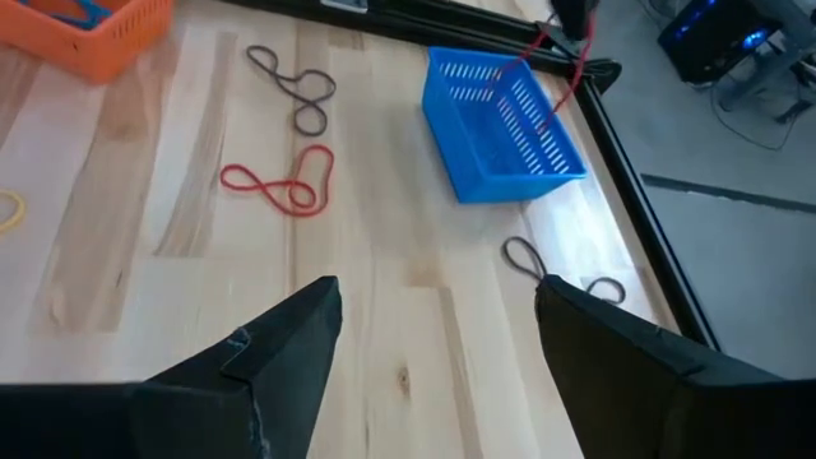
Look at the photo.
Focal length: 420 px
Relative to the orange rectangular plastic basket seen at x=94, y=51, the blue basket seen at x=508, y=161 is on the right in the image.
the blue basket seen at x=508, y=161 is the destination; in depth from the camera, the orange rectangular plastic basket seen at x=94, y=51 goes farther
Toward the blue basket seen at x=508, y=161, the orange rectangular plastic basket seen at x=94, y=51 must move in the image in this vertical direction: down.
